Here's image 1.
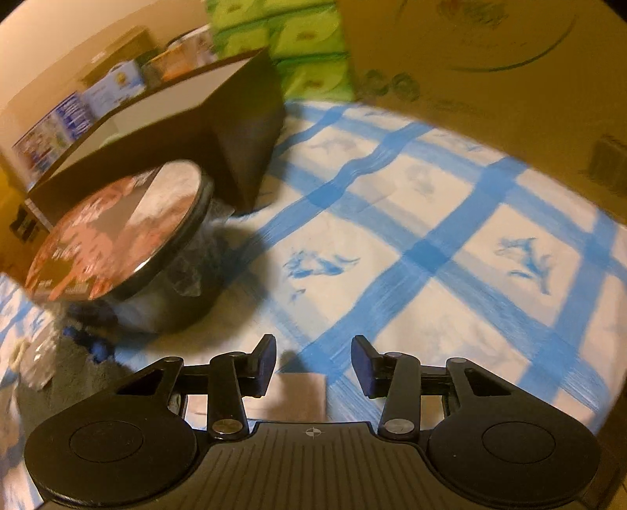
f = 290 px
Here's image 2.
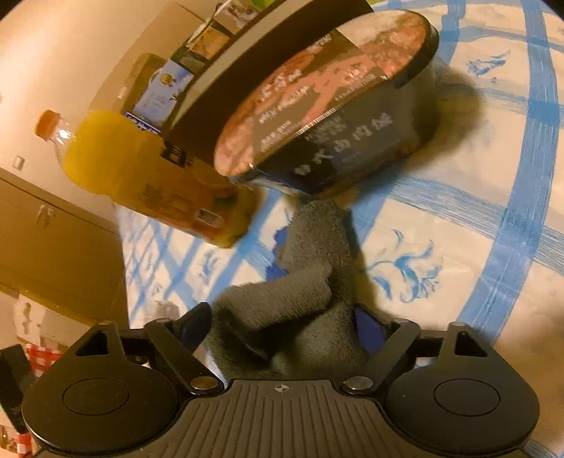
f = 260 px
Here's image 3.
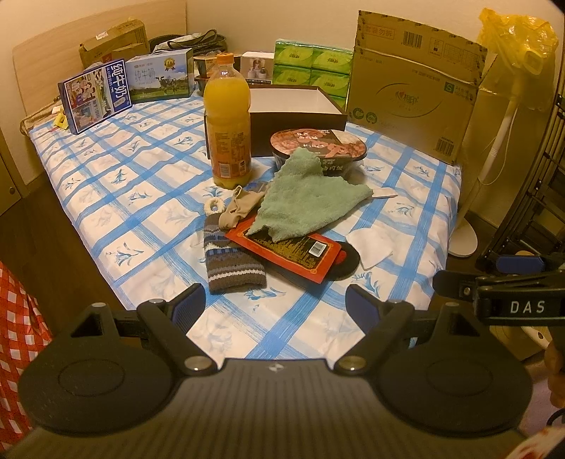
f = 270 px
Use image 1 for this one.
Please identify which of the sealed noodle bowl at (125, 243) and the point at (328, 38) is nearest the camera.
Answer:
the sealed noodle bowl at (125, 243)
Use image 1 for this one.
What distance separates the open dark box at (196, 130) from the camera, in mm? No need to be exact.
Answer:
approx. 197mm
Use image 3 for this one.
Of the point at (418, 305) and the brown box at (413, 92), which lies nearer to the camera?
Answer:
the point at (418, 305)
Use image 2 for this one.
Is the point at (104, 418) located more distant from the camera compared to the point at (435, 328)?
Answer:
no
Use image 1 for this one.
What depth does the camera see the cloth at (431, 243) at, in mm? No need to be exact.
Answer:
approx. 204mm
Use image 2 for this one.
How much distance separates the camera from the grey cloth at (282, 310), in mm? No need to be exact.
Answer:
approx. 136mm
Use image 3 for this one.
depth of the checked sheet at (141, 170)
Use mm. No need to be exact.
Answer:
approx. 578mm
